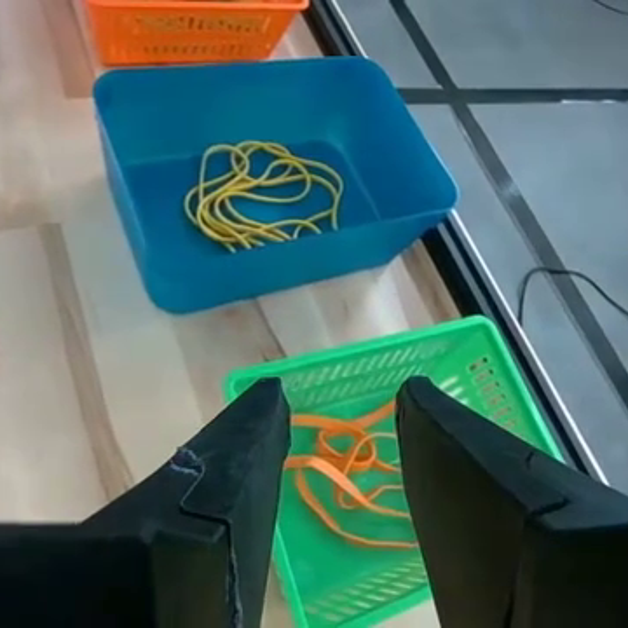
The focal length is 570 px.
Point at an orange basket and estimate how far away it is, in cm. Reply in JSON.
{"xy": [149, 32], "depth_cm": 37.0}
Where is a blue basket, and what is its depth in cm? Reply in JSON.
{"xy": [320, 105], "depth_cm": 38.5}
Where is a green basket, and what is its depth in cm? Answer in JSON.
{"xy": [354, 585], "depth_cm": 26.7}
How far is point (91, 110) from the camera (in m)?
0.368
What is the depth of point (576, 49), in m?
2.341
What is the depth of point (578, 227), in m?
1.787
